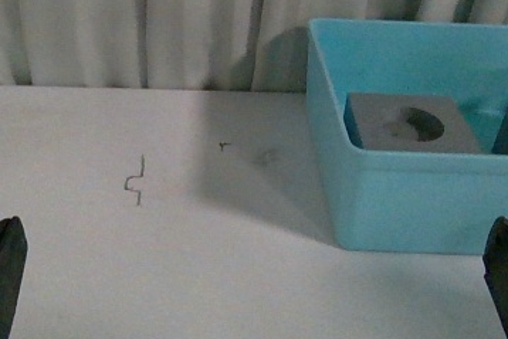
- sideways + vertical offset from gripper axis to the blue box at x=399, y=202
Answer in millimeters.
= right: 143, down: 200
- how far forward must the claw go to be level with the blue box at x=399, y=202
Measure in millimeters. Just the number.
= 246
